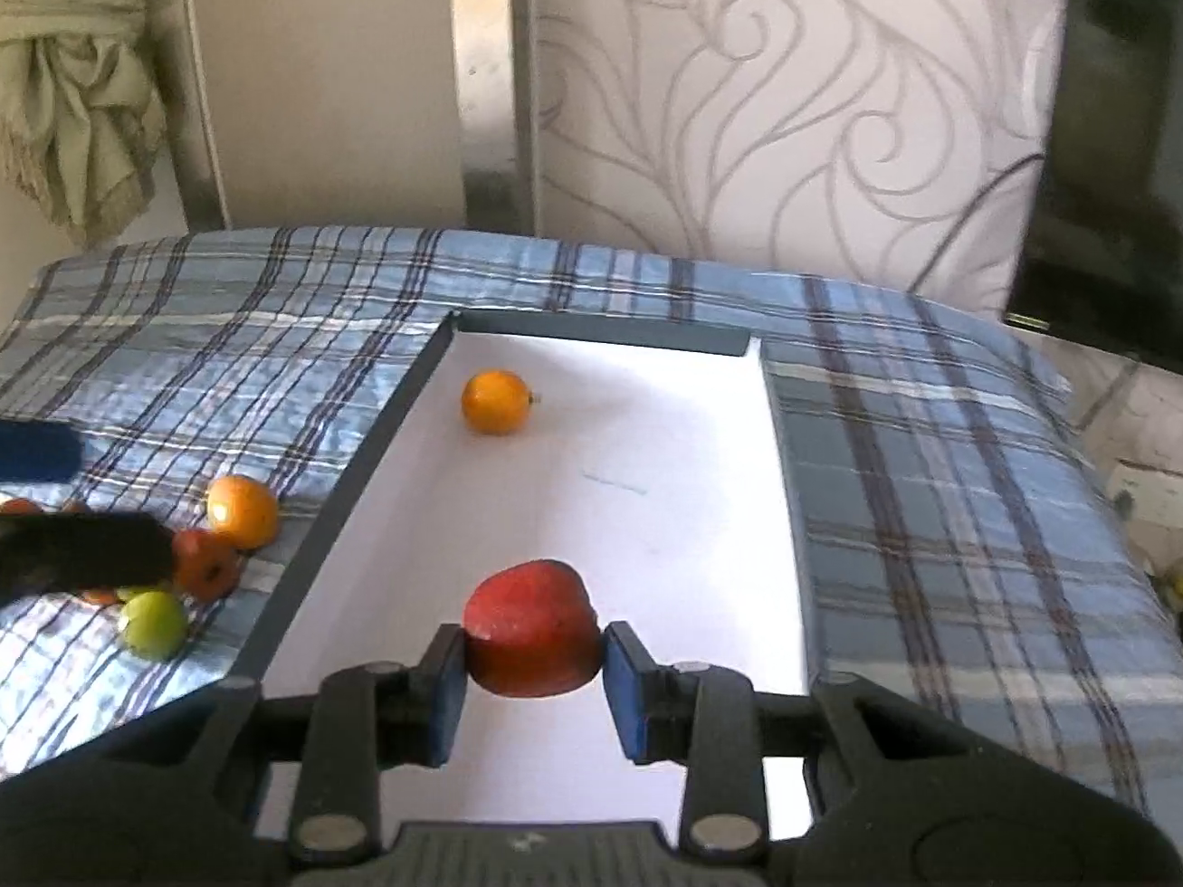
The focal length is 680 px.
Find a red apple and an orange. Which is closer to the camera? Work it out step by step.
Red apple: at (534, 630), depth ≈ 13.8 cm
Orange: at (495, 401), depth ≈ 33.2 cm
Compare the depths: 13.8 < 33.2
Closer to the camera: red apple
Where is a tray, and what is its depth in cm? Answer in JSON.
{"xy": [380, 469], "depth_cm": 28.7}
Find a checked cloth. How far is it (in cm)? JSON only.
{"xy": [928, 426], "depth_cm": 34.8}
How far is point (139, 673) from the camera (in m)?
0.230
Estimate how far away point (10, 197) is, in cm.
51.8
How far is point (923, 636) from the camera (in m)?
0.238
